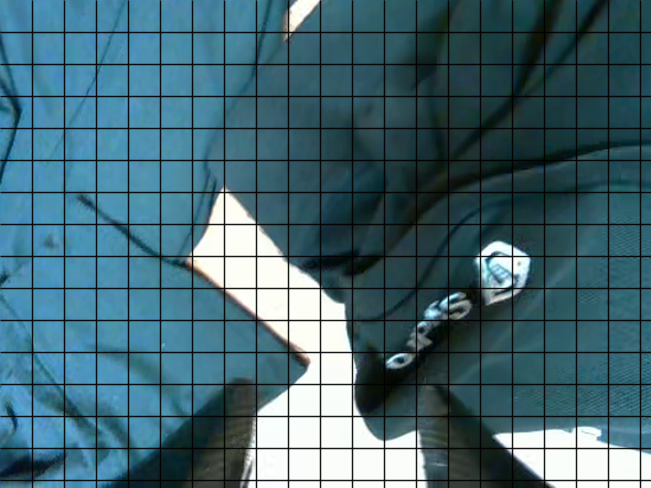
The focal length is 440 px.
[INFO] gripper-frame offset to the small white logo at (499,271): Right: 4.7 centimetres, up: 0.9 centimetres, forward: 4.0 centimetres
